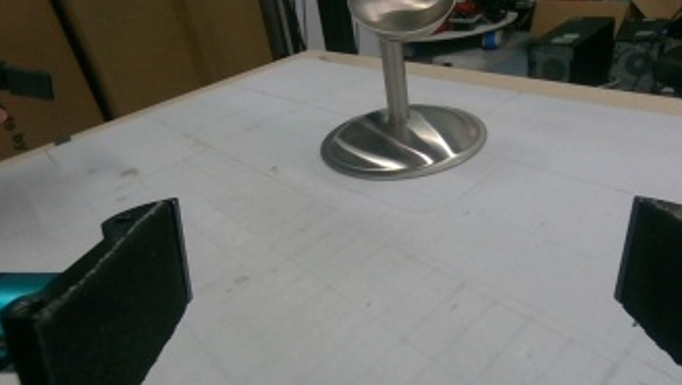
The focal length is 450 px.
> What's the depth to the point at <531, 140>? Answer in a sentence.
I'd estimate 0.37 m.
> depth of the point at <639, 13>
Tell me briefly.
Roughly 2.18 m from the viewpoint.
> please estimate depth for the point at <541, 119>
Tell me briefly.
Maybe 0.40 m.
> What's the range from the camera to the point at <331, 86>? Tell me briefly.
0.58 m or so.
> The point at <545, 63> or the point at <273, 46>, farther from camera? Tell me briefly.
Probably the point at <273, 46>.
